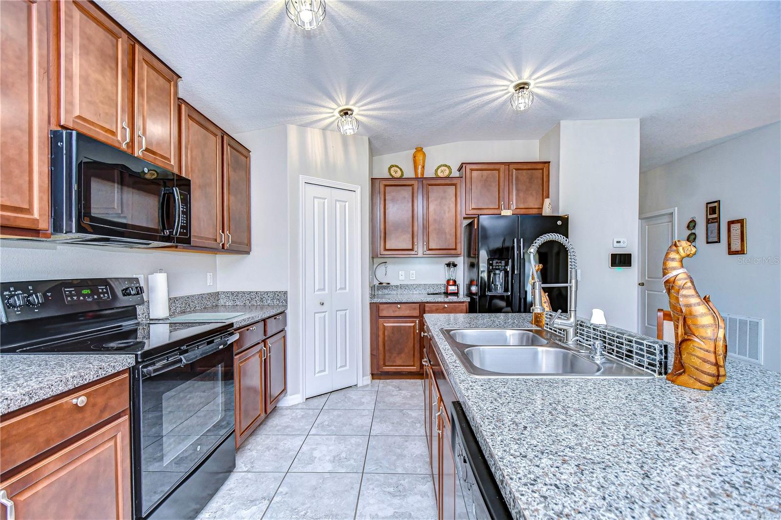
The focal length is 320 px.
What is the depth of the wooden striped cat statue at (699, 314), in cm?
81.9
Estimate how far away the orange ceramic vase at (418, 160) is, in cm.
364.5
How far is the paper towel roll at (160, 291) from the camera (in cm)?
203.1
